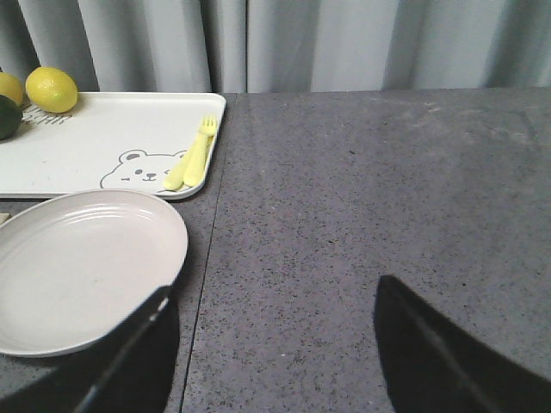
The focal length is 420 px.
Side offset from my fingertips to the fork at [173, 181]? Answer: left by 124 millimetres
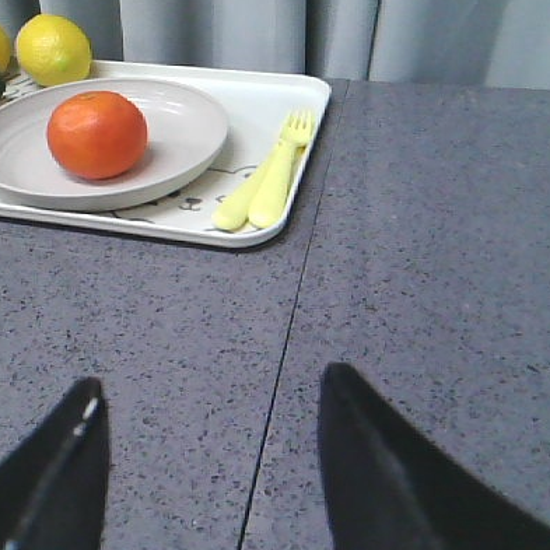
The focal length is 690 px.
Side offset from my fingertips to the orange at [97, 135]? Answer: left by 82 millimetres
